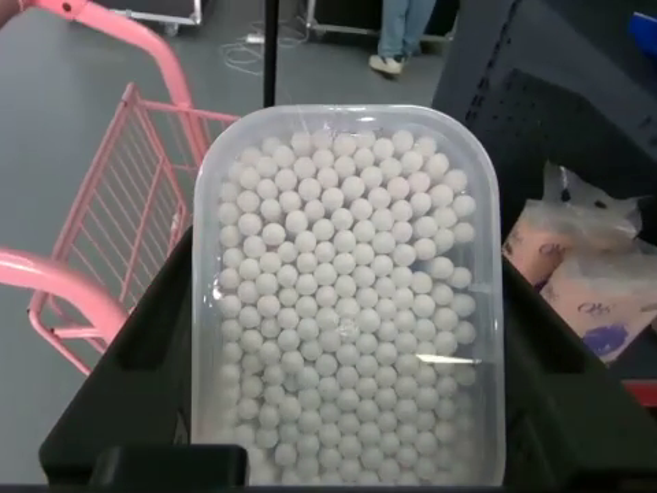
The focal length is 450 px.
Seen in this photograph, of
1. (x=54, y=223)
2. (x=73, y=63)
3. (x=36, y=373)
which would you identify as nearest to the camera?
(x=36, y=373)

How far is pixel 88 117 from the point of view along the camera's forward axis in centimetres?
167.0

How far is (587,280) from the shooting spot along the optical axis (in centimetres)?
56.1

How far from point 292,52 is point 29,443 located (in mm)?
1922

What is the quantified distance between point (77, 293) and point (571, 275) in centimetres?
53.8

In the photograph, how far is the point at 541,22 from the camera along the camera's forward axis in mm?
525

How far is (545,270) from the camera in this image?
64.5 cm

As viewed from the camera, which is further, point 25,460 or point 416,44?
point 416,44

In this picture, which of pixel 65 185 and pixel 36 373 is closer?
pixel 36 373

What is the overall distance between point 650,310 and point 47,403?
3.768 feet

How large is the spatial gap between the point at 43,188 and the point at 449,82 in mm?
1314

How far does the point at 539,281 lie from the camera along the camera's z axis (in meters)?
0.65

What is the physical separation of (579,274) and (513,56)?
0.908 feet

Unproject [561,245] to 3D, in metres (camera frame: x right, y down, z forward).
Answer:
(0.307, -0.001, 0.615)

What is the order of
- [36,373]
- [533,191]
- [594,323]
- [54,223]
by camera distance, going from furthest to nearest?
[54,223]
[36,373]
[533,191]
[594,323]

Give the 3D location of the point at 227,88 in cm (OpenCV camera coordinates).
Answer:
(-43.8, -69.1, 197.5)

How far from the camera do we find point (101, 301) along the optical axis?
32.7 centimetres

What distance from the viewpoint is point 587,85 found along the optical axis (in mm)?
456

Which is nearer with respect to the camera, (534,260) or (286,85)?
(534,260)

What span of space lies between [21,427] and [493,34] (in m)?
1.16

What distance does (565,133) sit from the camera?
713mm

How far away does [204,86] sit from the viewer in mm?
1950

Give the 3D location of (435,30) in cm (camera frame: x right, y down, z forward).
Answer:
(54.4, -109.1, 234.6)
